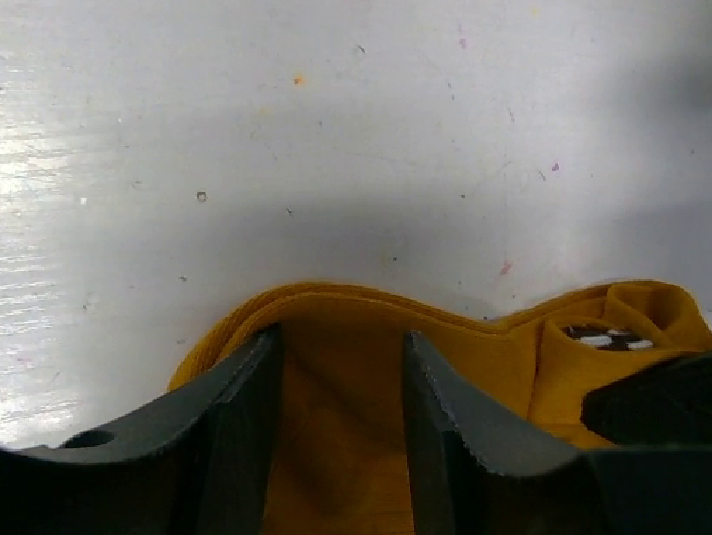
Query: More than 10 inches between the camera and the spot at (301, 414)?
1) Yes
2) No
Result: 2) No
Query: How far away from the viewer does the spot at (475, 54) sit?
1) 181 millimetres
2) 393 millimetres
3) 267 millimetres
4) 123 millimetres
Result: 1) 181 millimetres
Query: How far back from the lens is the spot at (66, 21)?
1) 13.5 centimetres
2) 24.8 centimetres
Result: 1) 13.5 centimetres
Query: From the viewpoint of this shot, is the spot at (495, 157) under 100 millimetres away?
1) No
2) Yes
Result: 1) No
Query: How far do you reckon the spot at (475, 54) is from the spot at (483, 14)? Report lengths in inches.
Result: 0.5 inches
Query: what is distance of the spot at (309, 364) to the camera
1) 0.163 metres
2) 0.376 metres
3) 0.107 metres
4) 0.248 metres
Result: 1) 0.163 metres
